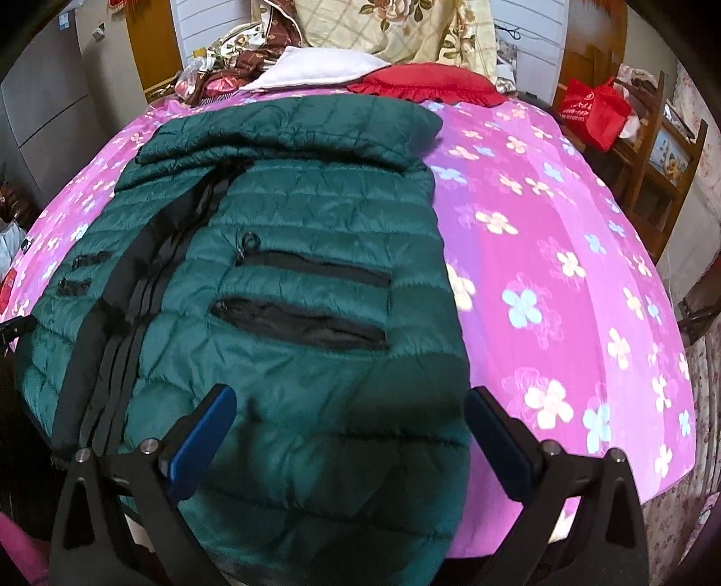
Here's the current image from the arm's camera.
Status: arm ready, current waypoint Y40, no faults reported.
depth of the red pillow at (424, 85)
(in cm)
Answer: Roughly 46.5 cm.
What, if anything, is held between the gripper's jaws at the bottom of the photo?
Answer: Nothing; they are open
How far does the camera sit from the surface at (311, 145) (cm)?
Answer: Roughly 24.7 cm.
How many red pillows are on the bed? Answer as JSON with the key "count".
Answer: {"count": 1}
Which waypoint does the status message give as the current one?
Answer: Y40
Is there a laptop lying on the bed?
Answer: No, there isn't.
